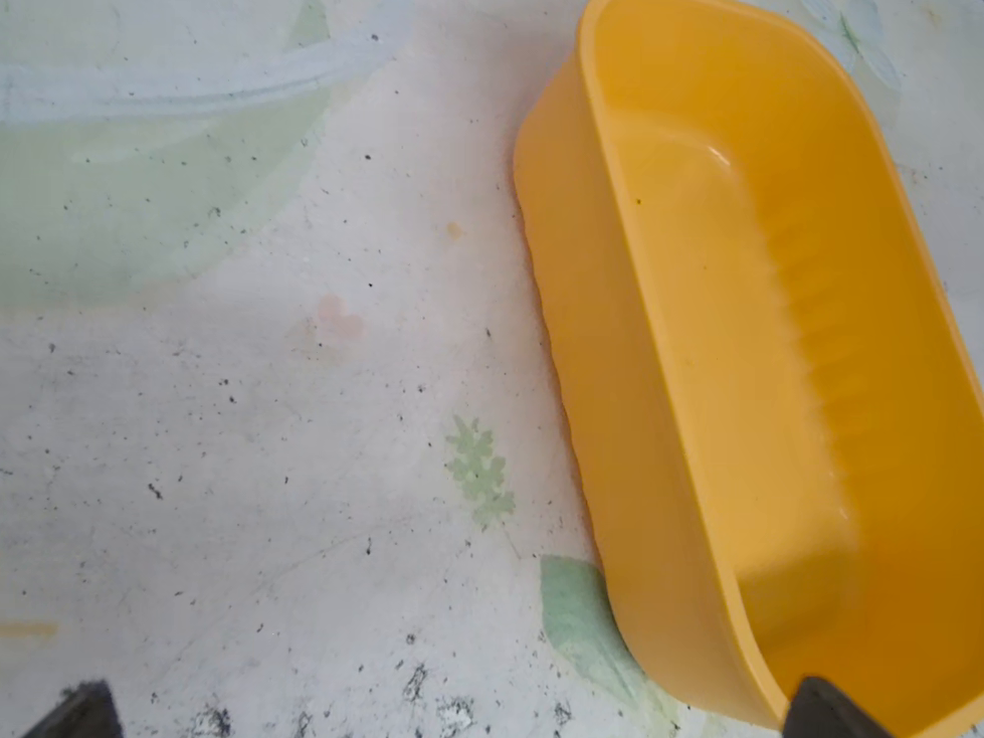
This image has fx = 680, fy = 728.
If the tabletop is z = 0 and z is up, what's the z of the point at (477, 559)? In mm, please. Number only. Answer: 0
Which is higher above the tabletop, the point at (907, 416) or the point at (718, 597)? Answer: point at (718, 597)
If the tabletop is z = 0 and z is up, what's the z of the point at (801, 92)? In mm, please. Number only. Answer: 53
